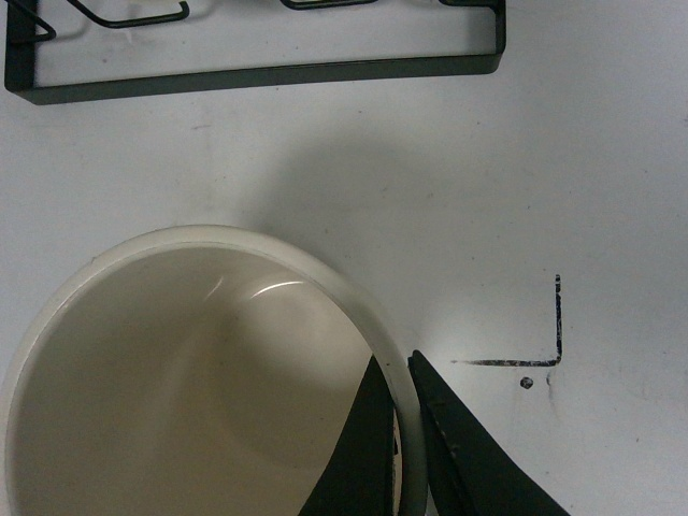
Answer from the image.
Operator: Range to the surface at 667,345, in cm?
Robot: 16.3 centimetres
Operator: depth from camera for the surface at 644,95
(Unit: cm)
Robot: 17.3 centimetres
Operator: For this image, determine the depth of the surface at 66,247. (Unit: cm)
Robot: 20.3 centimetres
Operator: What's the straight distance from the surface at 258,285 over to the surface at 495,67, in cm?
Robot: 13.4 centimetres
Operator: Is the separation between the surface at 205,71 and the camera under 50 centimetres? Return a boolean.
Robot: true
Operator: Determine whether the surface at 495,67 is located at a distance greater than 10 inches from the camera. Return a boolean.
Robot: false
